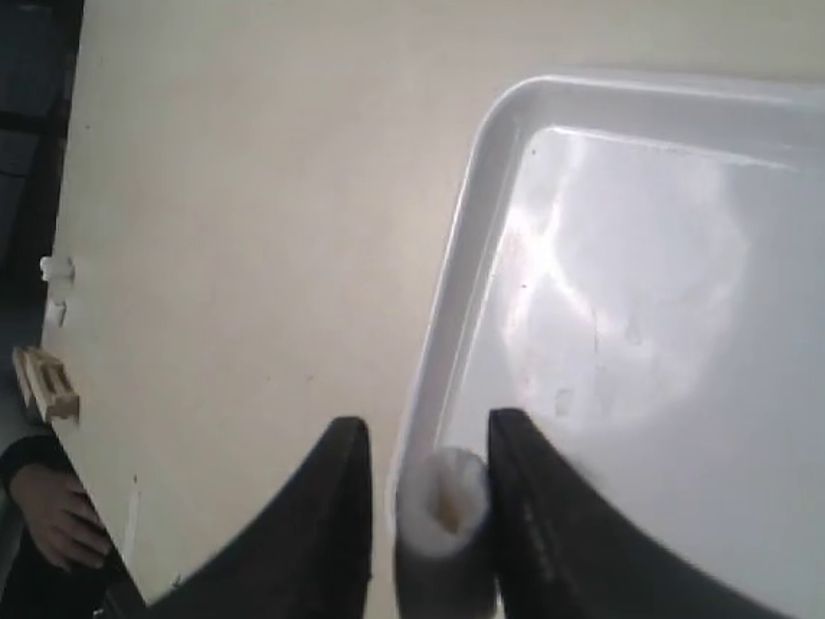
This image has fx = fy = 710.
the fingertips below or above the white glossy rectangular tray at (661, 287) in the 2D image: below
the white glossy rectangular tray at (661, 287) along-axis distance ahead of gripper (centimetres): 9
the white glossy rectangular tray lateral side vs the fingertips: right
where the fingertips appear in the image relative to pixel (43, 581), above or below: above
